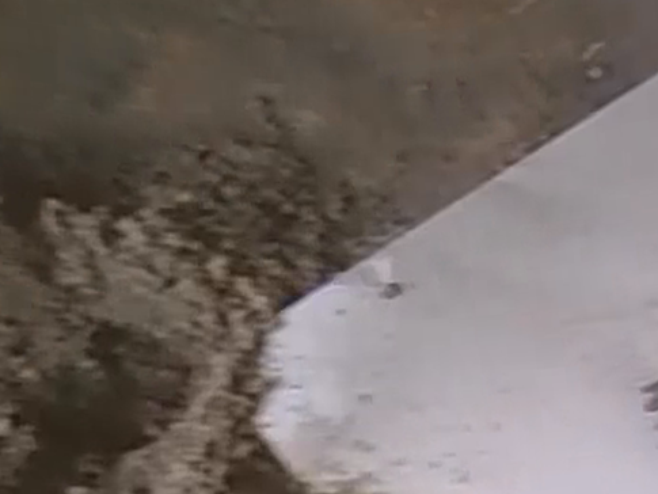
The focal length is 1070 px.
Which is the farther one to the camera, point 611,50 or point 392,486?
point 611,50

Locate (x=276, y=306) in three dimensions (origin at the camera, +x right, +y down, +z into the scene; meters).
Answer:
(-0.067, 0.074, 1.383)

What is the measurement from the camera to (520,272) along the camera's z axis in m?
1.373

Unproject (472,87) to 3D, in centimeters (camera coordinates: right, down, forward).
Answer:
(22.9, -25.3, 168.4)

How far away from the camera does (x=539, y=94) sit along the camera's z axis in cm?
166.9

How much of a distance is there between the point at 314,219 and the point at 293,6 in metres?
0.420

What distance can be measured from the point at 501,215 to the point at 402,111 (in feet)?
1.070

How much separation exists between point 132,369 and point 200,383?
85mm

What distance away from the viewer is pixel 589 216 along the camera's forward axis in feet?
4.628

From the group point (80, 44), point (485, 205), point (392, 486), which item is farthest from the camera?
point (80, 44)

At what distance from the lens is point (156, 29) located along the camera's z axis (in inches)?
65.56

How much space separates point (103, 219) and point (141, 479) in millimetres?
379

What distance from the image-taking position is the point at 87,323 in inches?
54.04

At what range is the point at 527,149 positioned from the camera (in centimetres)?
152.2

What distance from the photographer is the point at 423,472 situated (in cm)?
122.9

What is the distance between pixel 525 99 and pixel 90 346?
2.512ft

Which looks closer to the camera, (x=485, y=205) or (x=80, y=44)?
(x=485, y=205)

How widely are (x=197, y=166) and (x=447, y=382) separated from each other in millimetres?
504

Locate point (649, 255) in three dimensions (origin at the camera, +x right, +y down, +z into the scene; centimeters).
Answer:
(41.1, 1.1, 136.7)

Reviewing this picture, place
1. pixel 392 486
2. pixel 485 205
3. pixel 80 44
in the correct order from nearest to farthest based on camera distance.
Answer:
pixel 392 486 < pixel 485 205 < pixel 80 44

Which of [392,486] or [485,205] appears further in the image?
[485,205]

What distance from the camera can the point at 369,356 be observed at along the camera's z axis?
1.312 metres

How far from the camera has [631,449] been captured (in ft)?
4.016
